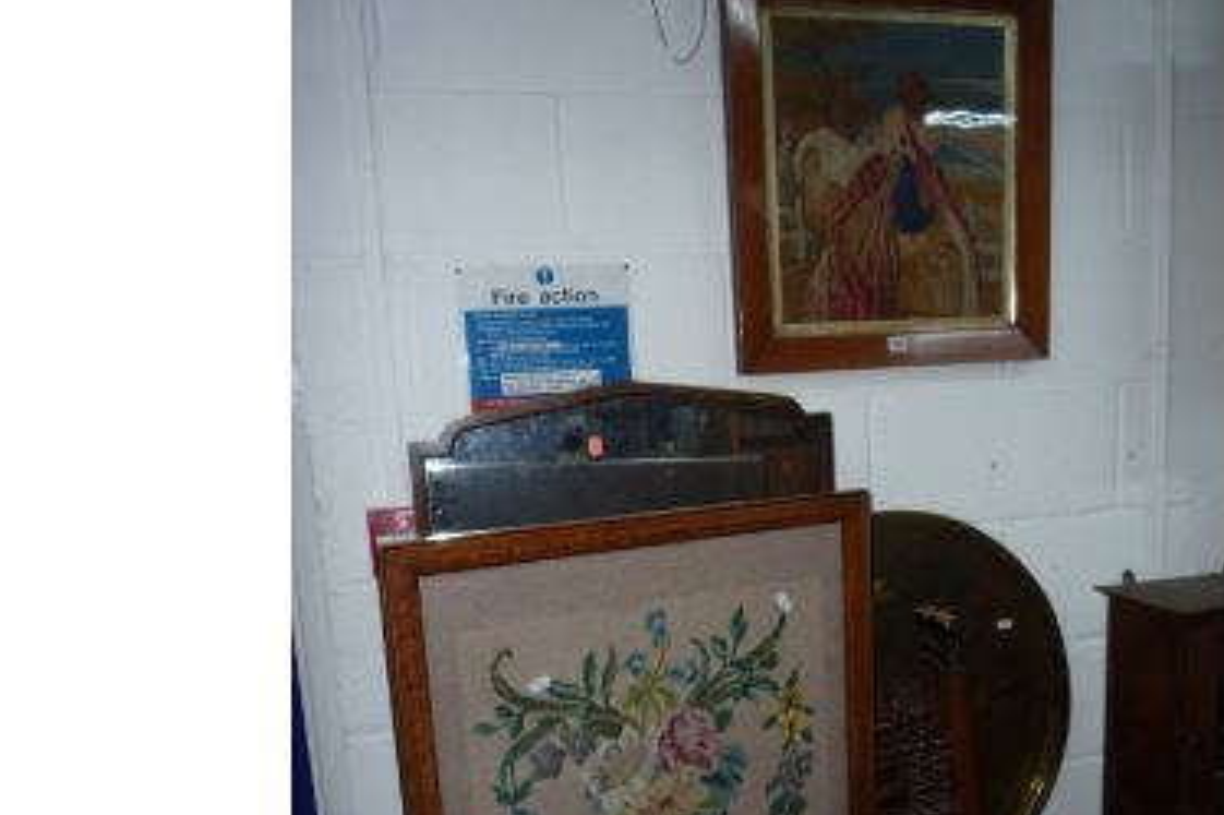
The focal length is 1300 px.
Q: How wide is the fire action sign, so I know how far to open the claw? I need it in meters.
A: approx. 0.20 meters
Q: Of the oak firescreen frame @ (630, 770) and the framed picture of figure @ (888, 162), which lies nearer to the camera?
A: the oak firescreen frame
